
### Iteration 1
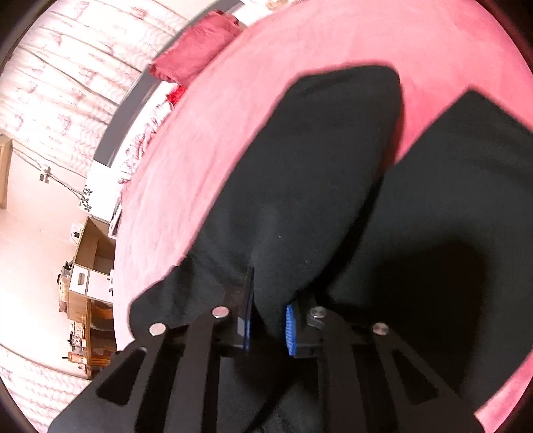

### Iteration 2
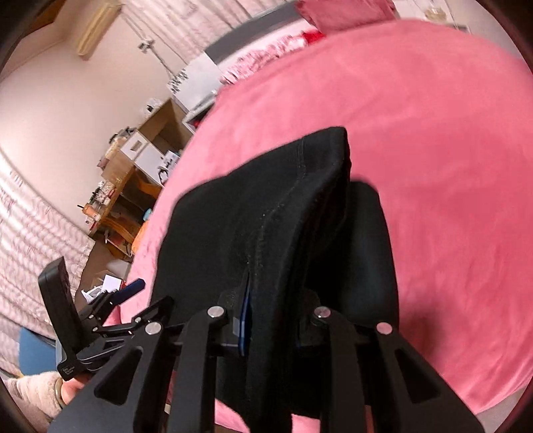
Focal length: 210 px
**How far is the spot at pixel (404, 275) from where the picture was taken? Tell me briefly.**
Its depth is about 5.4 inches.

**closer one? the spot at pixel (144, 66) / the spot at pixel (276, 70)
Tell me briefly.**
It's the spot at pixel (276, 70).

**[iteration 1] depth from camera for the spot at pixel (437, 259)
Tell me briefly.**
The depth is 3.0 inches.

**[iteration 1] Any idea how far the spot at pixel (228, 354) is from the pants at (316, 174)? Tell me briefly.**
It's about 4.3 inches.

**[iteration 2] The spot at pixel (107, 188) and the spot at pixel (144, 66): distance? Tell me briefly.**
It comes to 53.7 inches.

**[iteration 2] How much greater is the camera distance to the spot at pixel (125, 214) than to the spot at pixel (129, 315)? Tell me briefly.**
The spot at pixel (125, 214) is farther by 40.2 inches.

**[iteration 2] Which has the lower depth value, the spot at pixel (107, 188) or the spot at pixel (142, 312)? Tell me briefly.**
The spot at pixel (142, 312) is closer to the camera.

